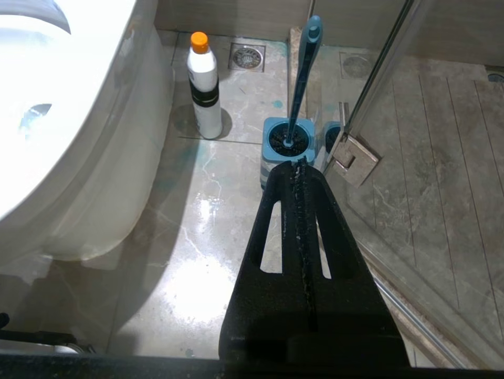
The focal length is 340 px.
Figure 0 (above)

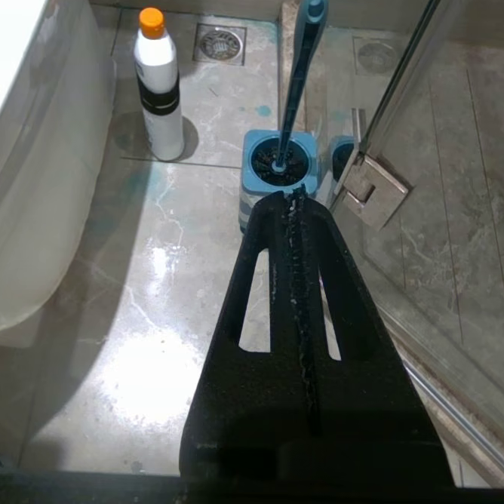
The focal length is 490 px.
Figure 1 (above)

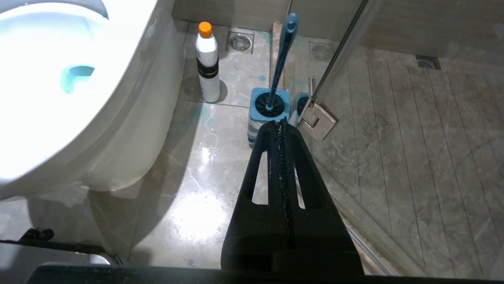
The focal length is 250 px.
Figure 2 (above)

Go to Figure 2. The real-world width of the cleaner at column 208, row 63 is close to six centimetres.
